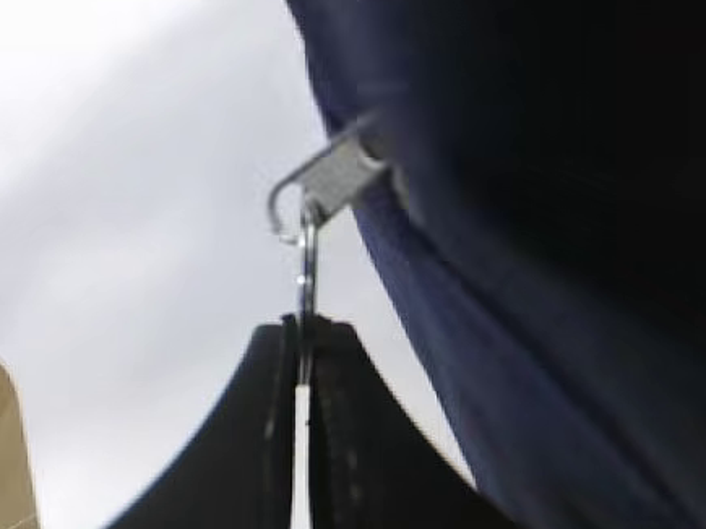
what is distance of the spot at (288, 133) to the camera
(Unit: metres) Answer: 0.274 metres
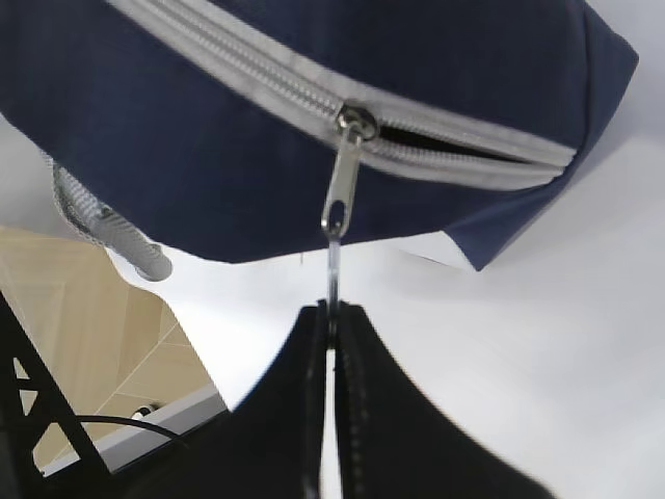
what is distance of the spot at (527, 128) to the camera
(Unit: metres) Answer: 0.162 metres
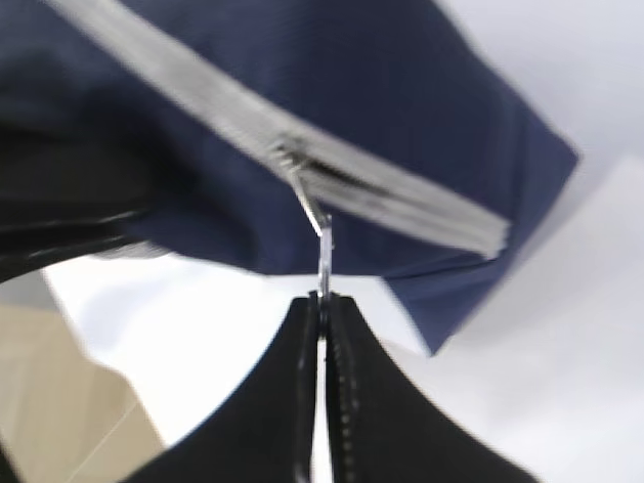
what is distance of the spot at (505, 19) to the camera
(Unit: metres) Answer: 0.329 metres
